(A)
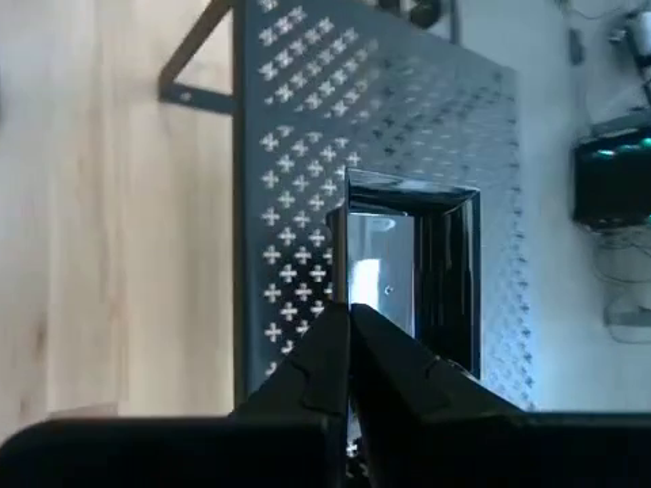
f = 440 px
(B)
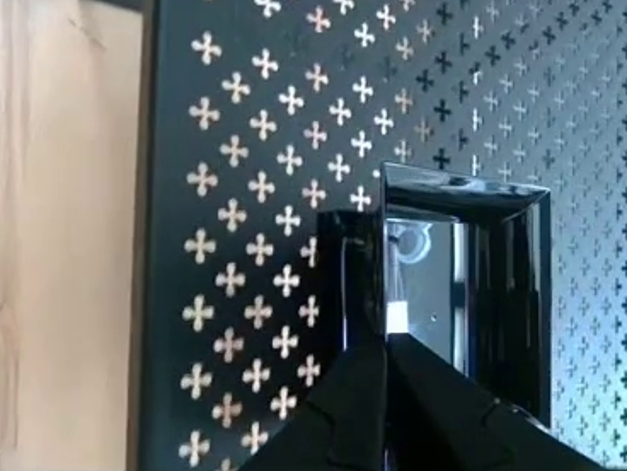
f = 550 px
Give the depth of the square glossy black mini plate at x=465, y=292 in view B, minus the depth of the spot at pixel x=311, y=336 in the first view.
2 in
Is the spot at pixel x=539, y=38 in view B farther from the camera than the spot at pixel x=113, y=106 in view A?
no
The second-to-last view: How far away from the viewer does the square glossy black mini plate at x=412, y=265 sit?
6 in
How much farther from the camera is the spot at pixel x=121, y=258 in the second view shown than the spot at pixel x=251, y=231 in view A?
3 in
